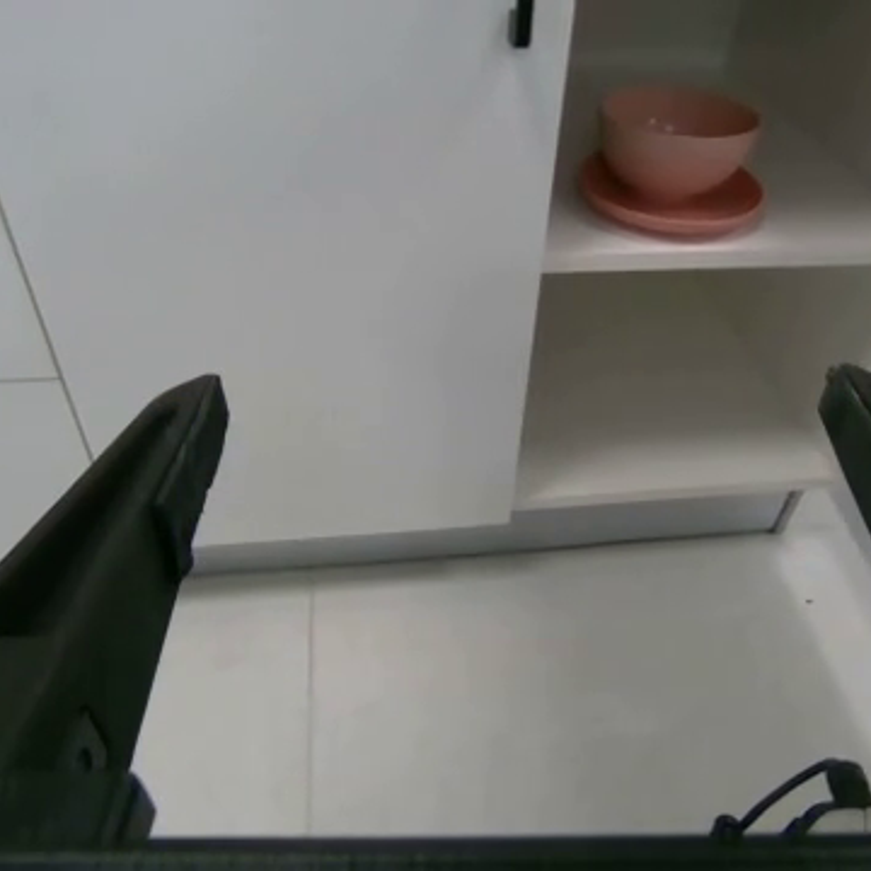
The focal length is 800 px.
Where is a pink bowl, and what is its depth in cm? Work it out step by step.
Location: (683, 158)
Edge pixels: (603, 143), (753, 143)
Size in the image = 753 - 603 = 150 px
Actual size ≈ 12.6 cm
Depth = focal length × actual size / size in the image = 800 × 12.6 / 150 = 67.2 cm
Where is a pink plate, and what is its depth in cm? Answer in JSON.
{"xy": [722, 214], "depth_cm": 68.5}
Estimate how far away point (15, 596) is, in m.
0.084
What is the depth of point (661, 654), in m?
0.837
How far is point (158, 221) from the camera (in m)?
0.559
